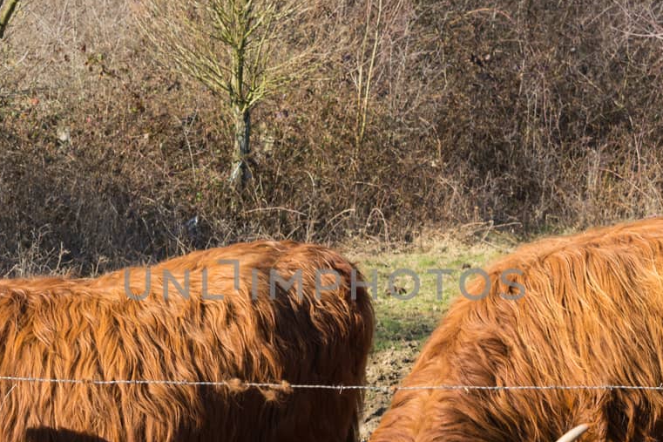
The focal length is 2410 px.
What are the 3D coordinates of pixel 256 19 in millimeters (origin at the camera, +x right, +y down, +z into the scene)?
(-857, -2301, 27608)

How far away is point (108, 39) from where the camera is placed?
31.0 meters

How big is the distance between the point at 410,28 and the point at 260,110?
3.29 metres

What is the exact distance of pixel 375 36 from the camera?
31.2 metres

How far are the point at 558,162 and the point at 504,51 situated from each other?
1800 millimetres

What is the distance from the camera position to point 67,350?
28.0ft

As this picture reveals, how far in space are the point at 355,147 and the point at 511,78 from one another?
14.5 feet

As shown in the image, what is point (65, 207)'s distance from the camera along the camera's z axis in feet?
88.2

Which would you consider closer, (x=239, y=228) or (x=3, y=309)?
(x=3, y=309)

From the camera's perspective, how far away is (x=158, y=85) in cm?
3006

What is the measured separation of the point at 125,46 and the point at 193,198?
2.75m

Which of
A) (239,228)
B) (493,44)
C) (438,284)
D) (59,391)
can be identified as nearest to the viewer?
(59,391)

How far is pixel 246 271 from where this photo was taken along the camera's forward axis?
9083mm

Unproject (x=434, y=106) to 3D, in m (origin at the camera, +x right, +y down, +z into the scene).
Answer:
(1.37, -1.52, 32.12)

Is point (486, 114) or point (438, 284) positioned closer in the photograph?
point (438, 284)

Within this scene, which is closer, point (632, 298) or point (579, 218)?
point (632, 298)

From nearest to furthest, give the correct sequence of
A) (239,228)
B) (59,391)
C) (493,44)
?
(59,391) < (239,228) < (493,44)

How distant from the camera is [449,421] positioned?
8.11 meters

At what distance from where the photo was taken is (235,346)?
8763mm

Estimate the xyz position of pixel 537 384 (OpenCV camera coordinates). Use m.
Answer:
(0.73, 0.58, 8.51)

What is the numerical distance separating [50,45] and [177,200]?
3253 millimetres

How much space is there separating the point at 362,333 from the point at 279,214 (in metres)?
20.1

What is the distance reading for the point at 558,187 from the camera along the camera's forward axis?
3338 cm
